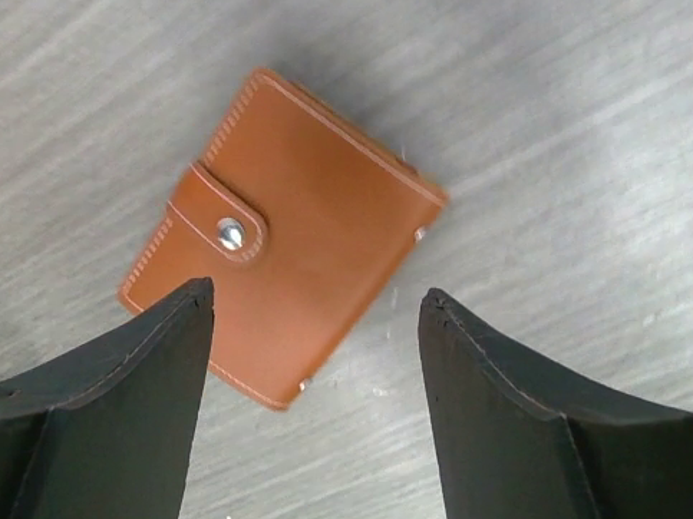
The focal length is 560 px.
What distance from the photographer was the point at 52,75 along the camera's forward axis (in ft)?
0.704

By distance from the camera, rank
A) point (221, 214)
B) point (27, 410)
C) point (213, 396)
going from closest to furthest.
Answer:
point (27, 410) → point (221, 214) → point (213, 396)

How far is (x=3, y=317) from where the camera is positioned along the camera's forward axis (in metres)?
0.245

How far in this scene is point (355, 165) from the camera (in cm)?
18.7

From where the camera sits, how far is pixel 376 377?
0.223 m

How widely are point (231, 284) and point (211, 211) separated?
28mm

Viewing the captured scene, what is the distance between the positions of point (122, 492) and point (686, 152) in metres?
0.190

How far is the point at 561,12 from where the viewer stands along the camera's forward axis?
0.181 m

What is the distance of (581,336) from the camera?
0.205 m

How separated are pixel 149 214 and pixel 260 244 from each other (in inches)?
2.23

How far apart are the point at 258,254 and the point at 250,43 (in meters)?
0.077

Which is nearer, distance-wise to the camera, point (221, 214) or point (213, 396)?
point (221, 214)

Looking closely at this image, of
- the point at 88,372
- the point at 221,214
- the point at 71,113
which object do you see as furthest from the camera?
the point at 71,113

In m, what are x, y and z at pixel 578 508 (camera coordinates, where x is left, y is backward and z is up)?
(-0.025, -0.062, -0.027)

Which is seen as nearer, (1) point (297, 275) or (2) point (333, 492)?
(1) point (297, 275)

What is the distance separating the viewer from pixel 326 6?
0.192 m

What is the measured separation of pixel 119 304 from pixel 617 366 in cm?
19.6

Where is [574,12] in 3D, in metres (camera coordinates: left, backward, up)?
(-0.074, -0.180, 0.081)

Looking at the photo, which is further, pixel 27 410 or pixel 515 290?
pixel 515 290

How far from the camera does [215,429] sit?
241 mm

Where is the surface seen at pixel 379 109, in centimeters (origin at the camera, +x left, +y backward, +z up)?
(-1.2, -19.8, 5.3)

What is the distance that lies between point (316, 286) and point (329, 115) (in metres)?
0.059

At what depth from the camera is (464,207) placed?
0.201 m
